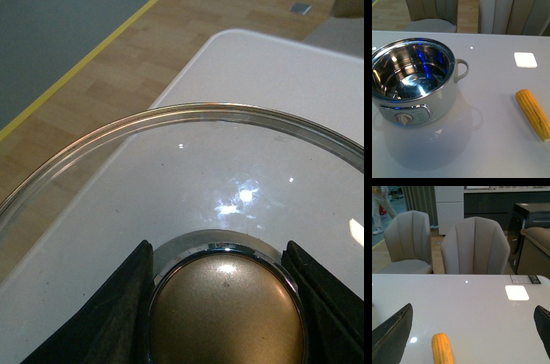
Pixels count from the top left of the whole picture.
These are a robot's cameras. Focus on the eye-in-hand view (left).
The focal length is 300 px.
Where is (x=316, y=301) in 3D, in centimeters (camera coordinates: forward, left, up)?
(7.2, -3.3, -2.9)

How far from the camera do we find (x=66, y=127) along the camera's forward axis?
59.10 inches

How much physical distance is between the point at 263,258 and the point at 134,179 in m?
0.139

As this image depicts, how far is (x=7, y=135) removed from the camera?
57.50 inches

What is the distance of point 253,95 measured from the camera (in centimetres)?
43.9

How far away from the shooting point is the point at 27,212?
0.157 metres

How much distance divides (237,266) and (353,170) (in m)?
0.118

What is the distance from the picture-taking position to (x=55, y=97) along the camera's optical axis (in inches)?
64.13

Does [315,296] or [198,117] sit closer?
[315,296]

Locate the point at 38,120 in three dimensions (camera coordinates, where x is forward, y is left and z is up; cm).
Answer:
(152.9, 71.9, 30.9)

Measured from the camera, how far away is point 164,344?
7.3cm

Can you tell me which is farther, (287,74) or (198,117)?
(287,74)

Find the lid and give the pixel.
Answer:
(197, 166)

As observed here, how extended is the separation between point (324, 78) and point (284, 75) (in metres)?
0.058

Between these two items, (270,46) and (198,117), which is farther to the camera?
(270,46)

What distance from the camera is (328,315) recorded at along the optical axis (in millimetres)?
68

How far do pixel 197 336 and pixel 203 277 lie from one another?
0.047 feet

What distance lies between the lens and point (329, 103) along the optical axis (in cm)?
41.9
